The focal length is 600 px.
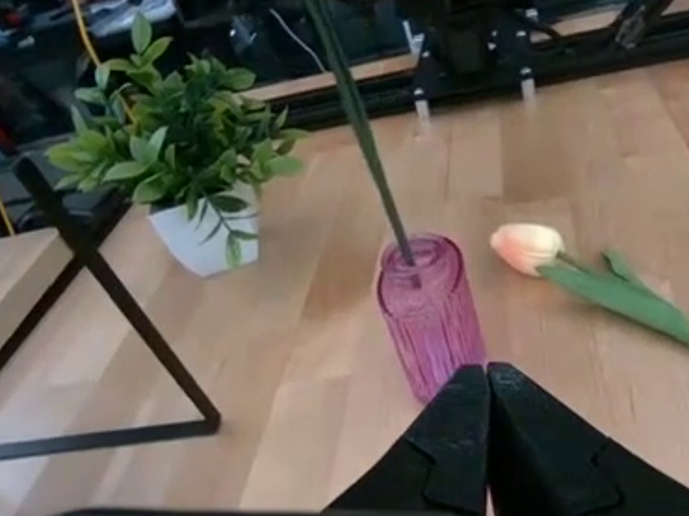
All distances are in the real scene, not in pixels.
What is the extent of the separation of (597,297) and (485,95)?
33.5cm

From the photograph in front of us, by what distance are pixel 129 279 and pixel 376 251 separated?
22.2 cm

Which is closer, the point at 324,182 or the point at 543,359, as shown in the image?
the point at 543,359

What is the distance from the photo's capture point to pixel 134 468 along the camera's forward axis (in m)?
0.354

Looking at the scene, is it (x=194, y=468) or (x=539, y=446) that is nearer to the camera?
(x=539, y=446)

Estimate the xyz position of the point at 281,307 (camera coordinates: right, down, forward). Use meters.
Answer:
(-0.043, 0.036, 0.435)

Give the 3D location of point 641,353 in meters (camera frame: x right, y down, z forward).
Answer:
(0.158, 0.051, 0.302)

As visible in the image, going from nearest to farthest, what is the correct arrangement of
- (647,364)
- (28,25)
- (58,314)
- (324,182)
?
(647,364), (58,314), (324,182), (28,25)

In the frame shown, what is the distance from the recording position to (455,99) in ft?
2.021

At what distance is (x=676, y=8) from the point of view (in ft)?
1.989

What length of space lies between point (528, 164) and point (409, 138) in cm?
14.3

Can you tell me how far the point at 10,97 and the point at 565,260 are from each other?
3.844 meters

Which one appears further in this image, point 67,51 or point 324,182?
point 67,51

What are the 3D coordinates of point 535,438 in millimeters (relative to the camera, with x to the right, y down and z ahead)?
(24, 23, 72)

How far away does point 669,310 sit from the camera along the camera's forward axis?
1.014 feet

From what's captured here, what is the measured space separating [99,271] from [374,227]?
0.241m

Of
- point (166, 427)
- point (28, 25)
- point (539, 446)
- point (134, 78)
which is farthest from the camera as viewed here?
point (28, 25)

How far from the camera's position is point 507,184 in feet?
1.553

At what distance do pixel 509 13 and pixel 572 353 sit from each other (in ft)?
1.536

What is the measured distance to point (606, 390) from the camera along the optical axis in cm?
29.1

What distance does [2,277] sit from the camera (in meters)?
0.253

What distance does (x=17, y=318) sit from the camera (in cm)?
24.3

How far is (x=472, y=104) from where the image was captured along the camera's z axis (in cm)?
61.2
